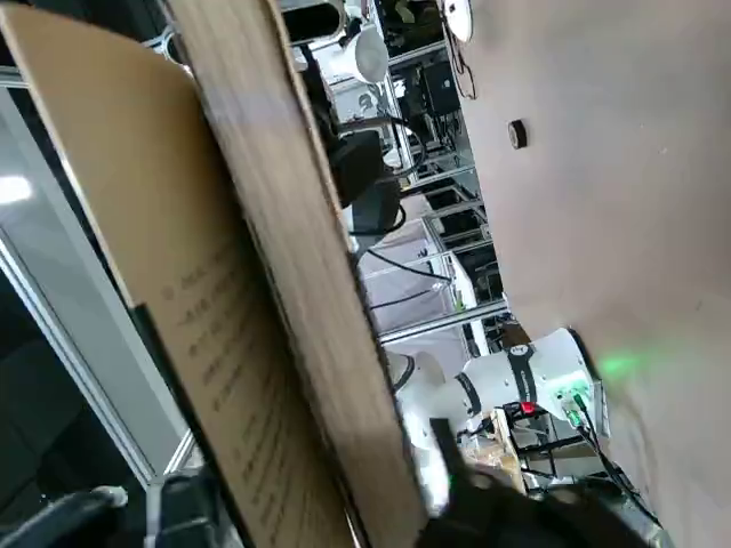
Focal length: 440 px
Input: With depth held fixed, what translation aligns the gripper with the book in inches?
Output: Left by 1.5in; up by 2.6in.
